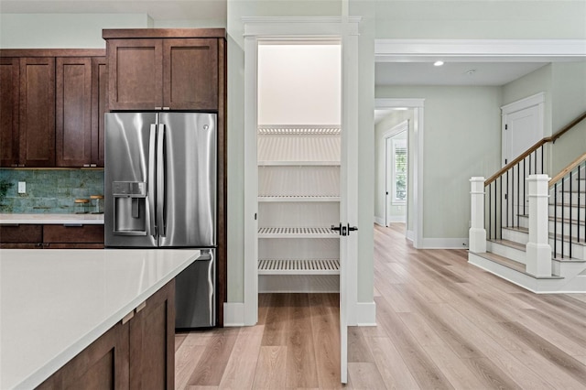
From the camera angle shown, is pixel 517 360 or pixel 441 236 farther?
pixel 441 236

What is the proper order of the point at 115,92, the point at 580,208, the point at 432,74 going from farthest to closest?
the point at 432,74 → the point at 580,208 → the point at 115,92

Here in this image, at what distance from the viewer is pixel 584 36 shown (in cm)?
404

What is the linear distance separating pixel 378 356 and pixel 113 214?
227cm

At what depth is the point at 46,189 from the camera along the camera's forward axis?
3.79 m

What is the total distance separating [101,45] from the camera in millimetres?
3883

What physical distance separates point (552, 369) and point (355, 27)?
2791 mm

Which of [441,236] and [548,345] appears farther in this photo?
[441,236]

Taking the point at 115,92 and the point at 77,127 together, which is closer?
the point at 115,92

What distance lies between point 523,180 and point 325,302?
175 inches

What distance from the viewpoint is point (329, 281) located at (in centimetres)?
387

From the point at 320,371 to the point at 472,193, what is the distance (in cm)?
431

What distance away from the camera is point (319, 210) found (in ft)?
12.8

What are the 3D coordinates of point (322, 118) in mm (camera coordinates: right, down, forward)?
(321, -824, 3910)

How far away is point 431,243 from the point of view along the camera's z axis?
21.6ft

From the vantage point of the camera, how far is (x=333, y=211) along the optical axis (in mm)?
3902

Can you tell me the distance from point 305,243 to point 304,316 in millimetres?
863

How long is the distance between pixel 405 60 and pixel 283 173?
1996 mm

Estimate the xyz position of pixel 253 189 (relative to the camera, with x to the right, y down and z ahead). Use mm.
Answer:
(-336, -42, 3055)

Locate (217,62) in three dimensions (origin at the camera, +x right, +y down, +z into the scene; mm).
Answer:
(-609, -1066, 2922)

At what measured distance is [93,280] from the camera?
1194 millimetres

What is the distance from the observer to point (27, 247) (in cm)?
306

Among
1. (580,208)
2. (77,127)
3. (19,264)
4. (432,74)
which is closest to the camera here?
(19,264)
